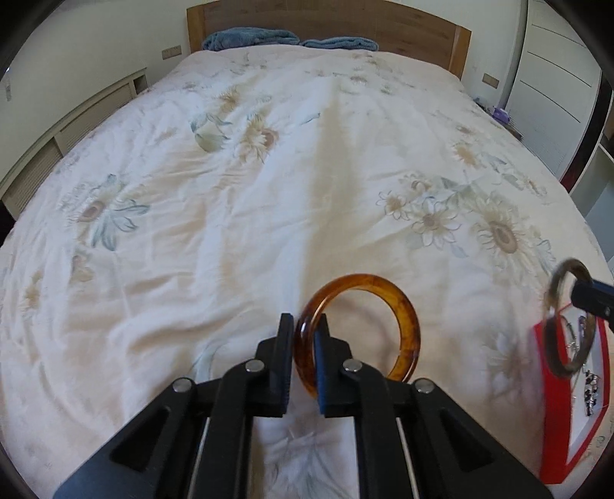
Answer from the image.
Tell me the distance from the viewpoint to the surface at (x=363, y=132). Measure in centimeters. 32.3 cm.
Tell me the distance from the viewpoint to the surface at (x=408, y=149). Measure in centimeters. 30.7 cm.
Tell me the distance from the viewpoint to the surface at (x=246, y=114). Measure in centimeters. 36.0 cm.
Tell me the distance from the viewpoint to the surface at (x=340, y=204). Measure in centimeters. 22.3 cm.
Tell me the distance from the viewpoint to the surface at (x=259, y=441). Measure in centimeters. 11.9 cm.
Tell me the distance from the viewpoint to the surface at (x=408, y=389). Measure in centimeters. 6.9 cm.
Depth estimate for the surface at (x=113, y=332), please. Measure in centimeters. 13.5 cm.
